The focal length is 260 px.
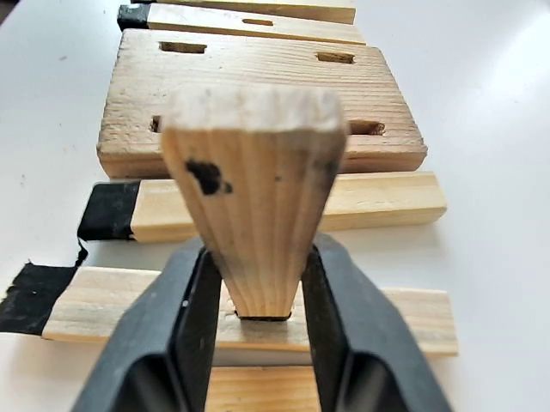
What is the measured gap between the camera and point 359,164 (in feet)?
0.55

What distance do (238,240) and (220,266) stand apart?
15 millimetres

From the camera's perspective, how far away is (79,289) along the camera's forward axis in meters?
0.12

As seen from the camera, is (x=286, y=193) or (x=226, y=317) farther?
(x=226, y=317)

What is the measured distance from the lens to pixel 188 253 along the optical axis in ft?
0.24

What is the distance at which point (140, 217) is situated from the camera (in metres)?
0.13

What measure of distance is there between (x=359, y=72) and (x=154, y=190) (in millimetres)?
170

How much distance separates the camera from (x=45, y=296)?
116 millimetres

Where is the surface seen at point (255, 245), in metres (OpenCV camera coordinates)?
(-0.004, 0.006, 0.065)

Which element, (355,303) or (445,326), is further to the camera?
(445,326)

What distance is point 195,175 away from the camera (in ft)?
0.17

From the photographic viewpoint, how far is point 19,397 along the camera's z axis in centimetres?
10.8

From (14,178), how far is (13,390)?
0.12m

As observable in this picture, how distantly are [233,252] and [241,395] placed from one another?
74 millimetres

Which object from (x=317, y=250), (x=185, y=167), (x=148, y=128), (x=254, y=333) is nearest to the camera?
(x=185, y=167)

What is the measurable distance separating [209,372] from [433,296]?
0.377 feet

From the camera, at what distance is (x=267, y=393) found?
10.8 centimetres

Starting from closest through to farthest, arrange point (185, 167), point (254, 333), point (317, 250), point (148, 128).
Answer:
point (185, 167), point (317, 250), point (254, 333), point (148, 128)

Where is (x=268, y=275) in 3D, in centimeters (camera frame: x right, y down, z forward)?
(-0.1, 1.6, 7.8)

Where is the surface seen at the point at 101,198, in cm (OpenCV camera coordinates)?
(-8.9, -1.2, 13.8)

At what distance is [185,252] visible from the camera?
0.239ft

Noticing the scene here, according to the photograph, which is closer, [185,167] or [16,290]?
[185,167]

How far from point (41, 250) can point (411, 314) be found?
0.19m
